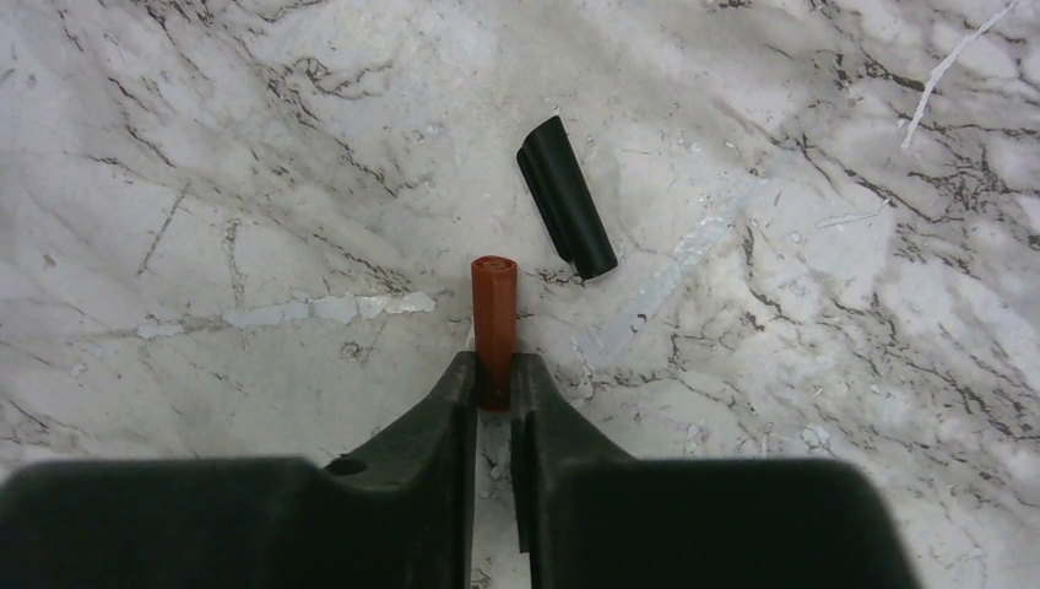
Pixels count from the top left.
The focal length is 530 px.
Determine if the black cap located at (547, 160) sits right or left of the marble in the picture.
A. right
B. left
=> A
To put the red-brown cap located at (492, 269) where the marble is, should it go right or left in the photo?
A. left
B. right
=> A
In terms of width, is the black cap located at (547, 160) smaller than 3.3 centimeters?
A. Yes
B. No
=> A
